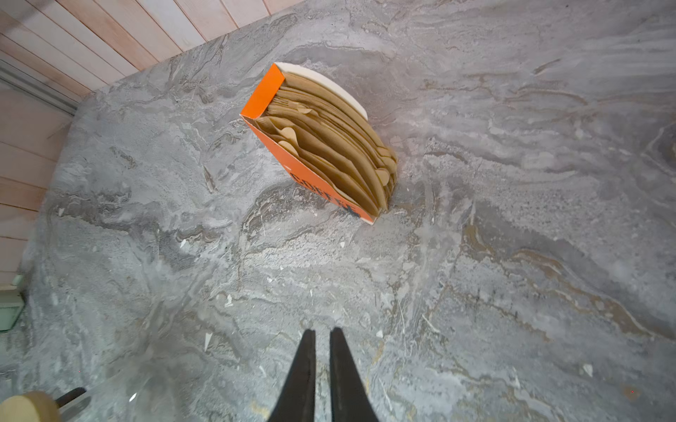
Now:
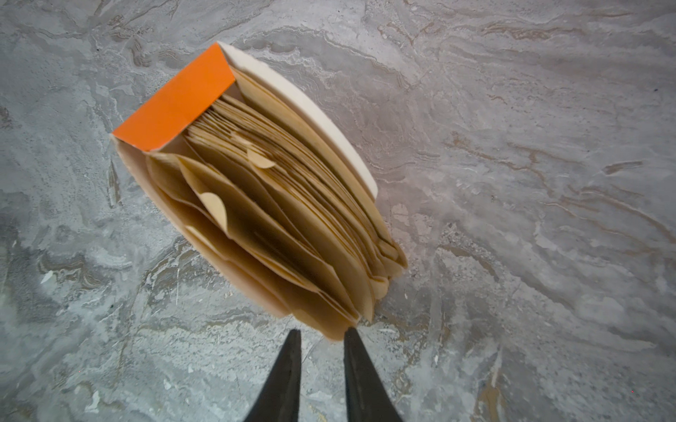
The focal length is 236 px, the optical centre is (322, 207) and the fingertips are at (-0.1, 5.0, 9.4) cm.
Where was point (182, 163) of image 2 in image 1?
[270, 119]
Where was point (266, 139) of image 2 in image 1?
[305, 102]
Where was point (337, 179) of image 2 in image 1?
[345, 114]
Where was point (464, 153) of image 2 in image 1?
[434, 91]
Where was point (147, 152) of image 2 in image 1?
[255, 118]
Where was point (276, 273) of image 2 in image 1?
[324, 165]
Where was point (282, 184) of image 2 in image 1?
[316, 120]
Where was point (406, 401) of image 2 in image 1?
[417, 248]
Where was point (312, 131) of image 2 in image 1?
[327, 92]
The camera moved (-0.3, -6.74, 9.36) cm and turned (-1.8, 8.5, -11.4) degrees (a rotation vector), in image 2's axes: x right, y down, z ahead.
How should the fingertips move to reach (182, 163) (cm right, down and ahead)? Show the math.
Same point in image 1: (270, 119)
Lens distortion: small
Without the rotation = (270, 119) rotated by (1.8, -8.5, 11.4) degrees = (252, 94)
Shift in x = 252 - 182 = 70 px
Pixels from centre = 252 - 322 = -70 px
Depth = (focal length * move right - pixels from centre * move ahead) / shift = (236 * (-0.3) - (-70) * 9.36) / 70 = (-70.8 - (-655.2)) / 70 = 584.4 / 70 = 8.3 cm
Right of the camera ~ -4.9 cm
Down from the camera ~ -1.4 cm
From the fingertips = (right, down, depth) - fingertips = (-4.9, -1.4, 8.3) - (-0.1, 5.0, 9.4) = (-4.8, -6.4, -1.1) cm
Would the fingertips close on that exact spot? no
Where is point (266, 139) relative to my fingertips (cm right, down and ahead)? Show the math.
Same point in image 1: (305, 102)
Lens distortion: small, but non-square pixels can throw off triangulation
Depth ~ 9.7 cm
Right of the camera ~ -2.3 cm
Down from the camera ~ -2.6 cm
From the fingertips = (right, down, depth) - fingertips = (-2.3, -2.6, 9.7) - (-0.1, 5.0, 9.4) = (-2.2, -7.6, 0.3) cm
Would the fingertips close on that exact spot? no
